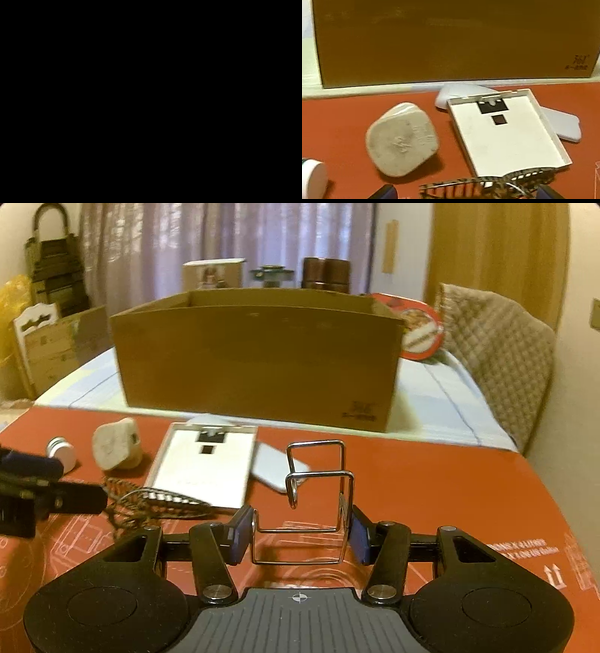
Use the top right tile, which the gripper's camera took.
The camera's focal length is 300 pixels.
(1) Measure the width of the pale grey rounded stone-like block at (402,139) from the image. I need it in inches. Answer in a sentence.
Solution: The breadth of the pale grey rounded stone-like block at (402,139) is about 2.0 in.
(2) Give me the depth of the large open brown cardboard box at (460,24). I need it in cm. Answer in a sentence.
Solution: The estimated depth of the large open brown cardboard box at (460,24) from the camera is 27.6 cm.
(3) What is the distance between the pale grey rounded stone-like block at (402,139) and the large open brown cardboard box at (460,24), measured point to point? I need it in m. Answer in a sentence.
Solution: From the pale grey rounded stone-like block at (402,139) to the large open brown cardboard box at (460,24) it is 0.133 m.
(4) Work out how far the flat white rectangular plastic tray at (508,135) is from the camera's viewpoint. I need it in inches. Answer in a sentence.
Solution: Looking through the camera, the flat white rectangular plastic tray at (508,135) is about 10.0 in away.
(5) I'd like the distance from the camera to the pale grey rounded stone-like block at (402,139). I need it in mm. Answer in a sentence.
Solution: From the viewpoint of this photo, the pale grey rounded stone-like block at (402,139) is 204 mm away.
